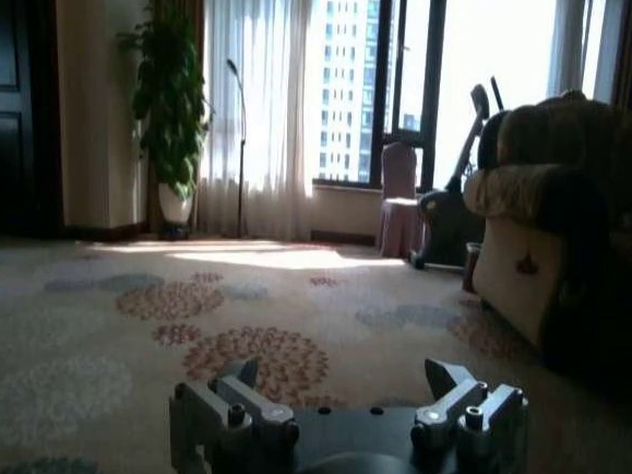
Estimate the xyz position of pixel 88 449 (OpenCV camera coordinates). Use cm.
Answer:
(-59.4, 41.7, 91.7)

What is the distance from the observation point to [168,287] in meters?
2.154

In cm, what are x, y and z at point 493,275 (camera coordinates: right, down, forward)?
(103.0, 16.7, 200.5)

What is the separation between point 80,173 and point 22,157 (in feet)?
1.423

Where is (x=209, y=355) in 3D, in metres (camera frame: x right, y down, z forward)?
(-0.433, 0.359, 1.423)

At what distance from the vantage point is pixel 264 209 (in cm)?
404.2

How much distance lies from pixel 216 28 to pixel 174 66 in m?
0.946

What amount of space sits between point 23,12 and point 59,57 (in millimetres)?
317

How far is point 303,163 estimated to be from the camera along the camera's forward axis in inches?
155.97

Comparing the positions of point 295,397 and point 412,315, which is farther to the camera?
point 412,315

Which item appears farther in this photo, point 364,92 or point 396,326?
point 364,92

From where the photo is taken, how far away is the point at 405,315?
6.538ft

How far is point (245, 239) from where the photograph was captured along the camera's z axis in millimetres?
3848

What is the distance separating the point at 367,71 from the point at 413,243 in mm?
1633

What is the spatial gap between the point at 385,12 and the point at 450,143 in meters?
1.333

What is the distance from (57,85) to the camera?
122.32 inches

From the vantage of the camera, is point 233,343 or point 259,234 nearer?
point 233,343

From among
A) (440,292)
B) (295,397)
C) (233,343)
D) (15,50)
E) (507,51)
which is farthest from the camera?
(507,51)

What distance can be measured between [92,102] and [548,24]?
464.8 centimetres

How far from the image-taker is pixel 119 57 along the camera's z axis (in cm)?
329.2

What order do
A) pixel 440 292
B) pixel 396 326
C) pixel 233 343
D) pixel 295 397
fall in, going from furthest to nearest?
pixel 440 292 → pixel 396 326 → pixel 233 343 → pixel 295 397

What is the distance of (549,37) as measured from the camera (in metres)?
3.791

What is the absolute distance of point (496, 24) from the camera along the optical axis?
3888mm
